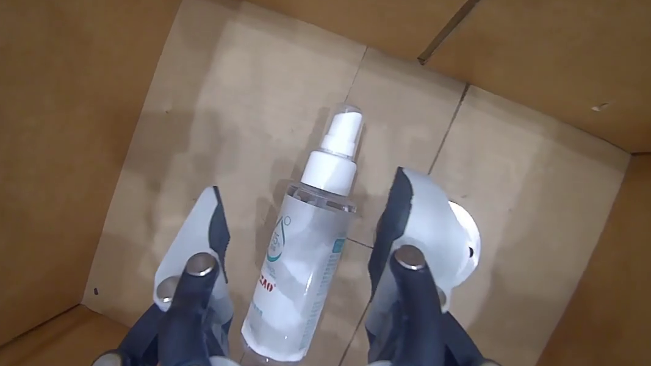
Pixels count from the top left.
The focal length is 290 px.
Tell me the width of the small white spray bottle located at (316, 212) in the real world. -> About 3.5 centimeters.
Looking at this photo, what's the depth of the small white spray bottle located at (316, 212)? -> About 14.1 centimeters.
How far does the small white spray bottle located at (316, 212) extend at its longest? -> About 13.4 centimeters.
